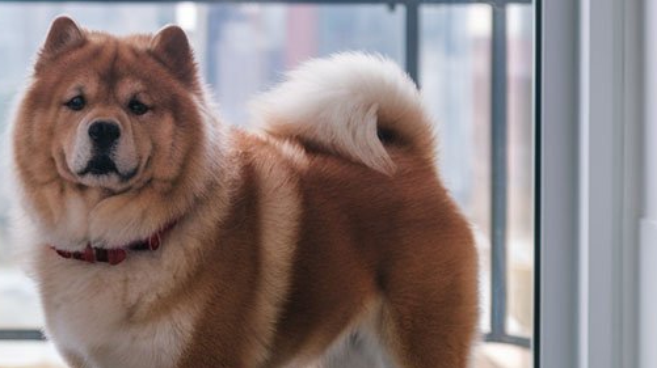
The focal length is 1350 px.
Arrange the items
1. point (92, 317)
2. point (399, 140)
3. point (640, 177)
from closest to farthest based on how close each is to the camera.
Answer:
point (92, 317)
point (399, 140)
point (640, 177)

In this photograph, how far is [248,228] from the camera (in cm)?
202

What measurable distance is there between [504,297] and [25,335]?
42.3 inches

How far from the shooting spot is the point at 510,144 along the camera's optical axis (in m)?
3.00

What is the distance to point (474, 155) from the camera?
304 cm

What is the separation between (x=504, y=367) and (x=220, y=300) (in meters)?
1.15

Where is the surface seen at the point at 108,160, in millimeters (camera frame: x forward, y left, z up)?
(1892, 310, 33)

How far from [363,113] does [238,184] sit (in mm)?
287

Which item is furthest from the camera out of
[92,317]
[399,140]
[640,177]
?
[640,177]

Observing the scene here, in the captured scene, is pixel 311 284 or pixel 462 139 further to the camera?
pixel 462 139

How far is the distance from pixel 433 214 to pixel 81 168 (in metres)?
0.60

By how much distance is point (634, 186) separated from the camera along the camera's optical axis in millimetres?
2739

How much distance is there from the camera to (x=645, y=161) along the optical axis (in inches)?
106

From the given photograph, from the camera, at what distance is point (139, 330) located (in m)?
1.91

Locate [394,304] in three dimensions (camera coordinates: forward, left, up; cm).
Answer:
(214, -10, -19)

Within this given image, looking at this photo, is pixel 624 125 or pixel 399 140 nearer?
pixel 399 140

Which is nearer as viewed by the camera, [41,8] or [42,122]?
[42,122]

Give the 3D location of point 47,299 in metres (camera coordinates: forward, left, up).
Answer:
(1.97, 0.41, -0.17)

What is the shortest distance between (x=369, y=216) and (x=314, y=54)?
3.70ft

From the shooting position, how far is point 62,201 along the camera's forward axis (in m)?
1.93

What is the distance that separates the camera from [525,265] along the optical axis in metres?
2.96

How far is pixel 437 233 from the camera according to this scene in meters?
2.18

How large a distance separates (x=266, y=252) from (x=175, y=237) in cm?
15
